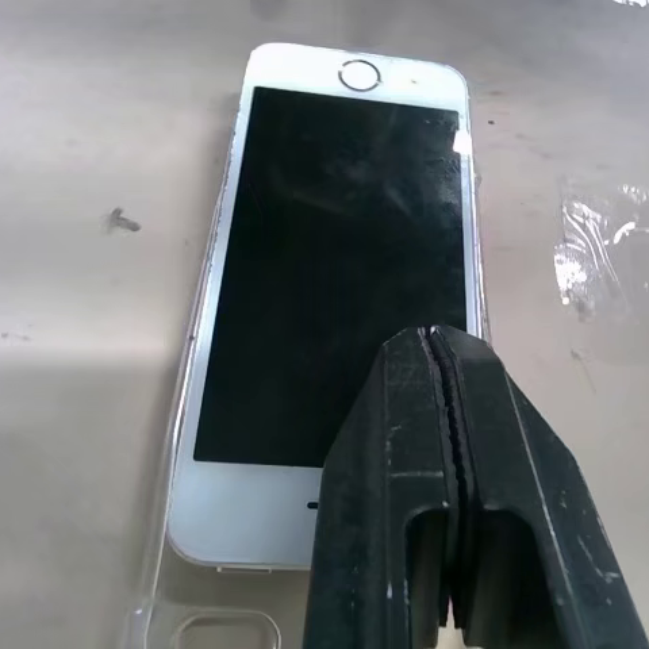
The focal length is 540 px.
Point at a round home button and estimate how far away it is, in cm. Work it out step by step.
Location: (357, 75)
Edges: (342, 67), (377, 84)
Span in pixels = √((377 - 342)² + (84 - 67)²) = 39 px
Physical span ≈ 1.0 cm
Distance = focal length × physical span / span in pixels = 540 × 1.0 / 39 = 13.8 cm
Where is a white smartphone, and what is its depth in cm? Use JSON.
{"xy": [345, 244], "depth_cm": 11.4}
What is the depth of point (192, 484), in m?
0.089
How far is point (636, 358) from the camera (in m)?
0.119
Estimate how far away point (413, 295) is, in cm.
11.0
